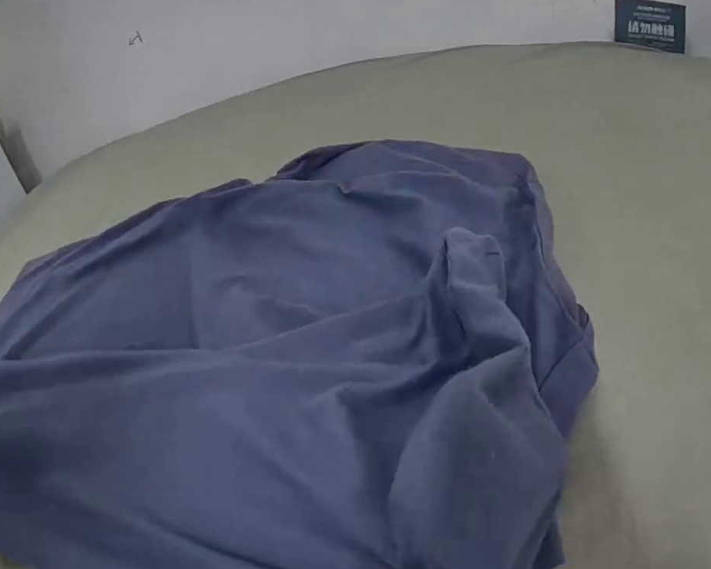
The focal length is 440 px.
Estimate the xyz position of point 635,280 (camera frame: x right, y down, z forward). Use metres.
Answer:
(0.149, -0.009, 0.205)

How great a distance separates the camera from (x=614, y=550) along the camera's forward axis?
0.113 m

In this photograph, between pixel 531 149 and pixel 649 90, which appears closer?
pixel 531 149

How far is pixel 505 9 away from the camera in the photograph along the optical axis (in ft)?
2.868

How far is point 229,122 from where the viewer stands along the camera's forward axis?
2.492ft

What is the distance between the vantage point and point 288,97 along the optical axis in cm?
79.9

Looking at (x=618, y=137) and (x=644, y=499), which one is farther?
(x=618, y=137)

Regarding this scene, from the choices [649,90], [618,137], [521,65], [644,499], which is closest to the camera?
[644,499]

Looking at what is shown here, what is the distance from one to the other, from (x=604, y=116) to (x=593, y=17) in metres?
0.683

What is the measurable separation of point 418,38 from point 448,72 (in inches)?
15.33

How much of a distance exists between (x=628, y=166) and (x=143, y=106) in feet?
4.322

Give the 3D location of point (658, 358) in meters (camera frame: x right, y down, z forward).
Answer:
(0.137, 0.029, 0.165)

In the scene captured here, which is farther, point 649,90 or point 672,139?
point 649,90

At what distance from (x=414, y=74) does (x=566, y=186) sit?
504 millimetres

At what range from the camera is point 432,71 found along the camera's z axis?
0.698 metres

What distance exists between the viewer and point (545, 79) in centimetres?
54.4

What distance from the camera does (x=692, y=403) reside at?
5.62 inches

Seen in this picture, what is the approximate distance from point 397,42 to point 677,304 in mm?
995

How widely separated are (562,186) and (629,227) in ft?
0.216

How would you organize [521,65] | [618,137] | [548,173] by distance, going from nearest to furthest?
[548,173], [618,137], [521,65]

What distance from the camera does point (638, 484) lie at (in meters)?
0.128

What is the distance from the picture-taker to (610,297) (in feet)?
0.658

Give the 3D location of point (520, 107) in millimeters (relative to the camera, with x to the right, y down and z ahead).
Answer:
(169, -207, 453)
